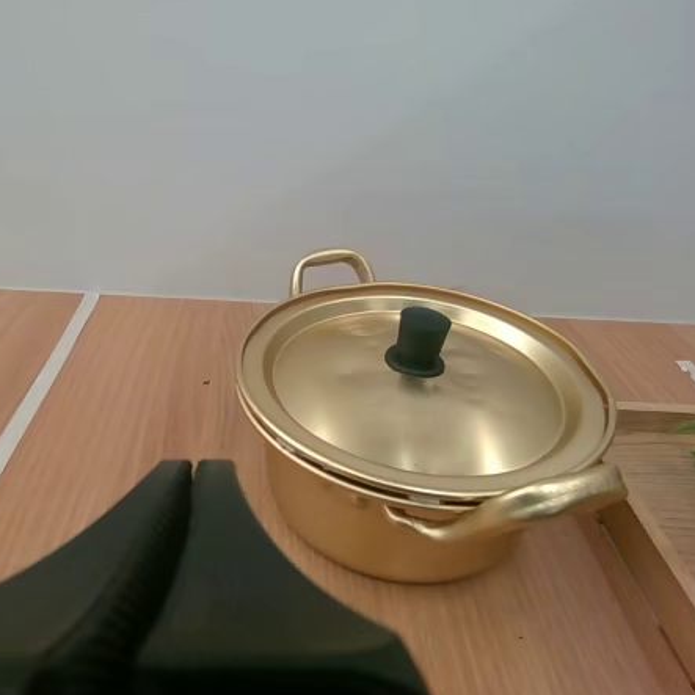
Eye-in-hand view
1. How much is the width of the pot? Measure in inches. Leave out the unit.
6.1
